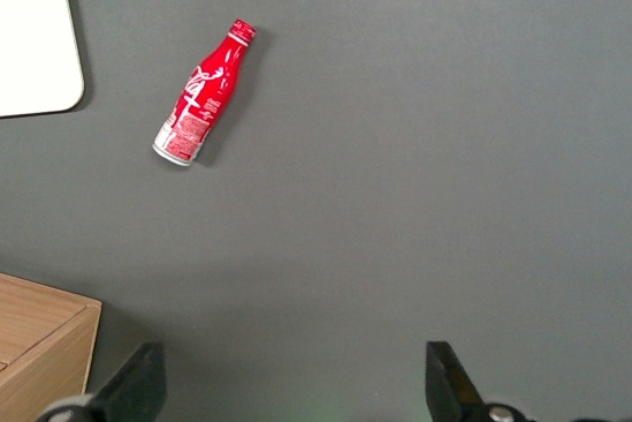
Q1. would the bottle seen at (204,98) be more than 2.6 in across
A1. No.

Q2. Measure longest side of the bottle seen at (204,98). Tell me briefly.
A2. The physical length of the bottle seen at (204,98) comes to roughly 19.3 cm.

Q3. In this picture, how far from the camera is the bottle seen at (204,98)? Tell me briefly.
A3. The bottle seen at (204,98) has a depth from the camera of 53.4 cm.

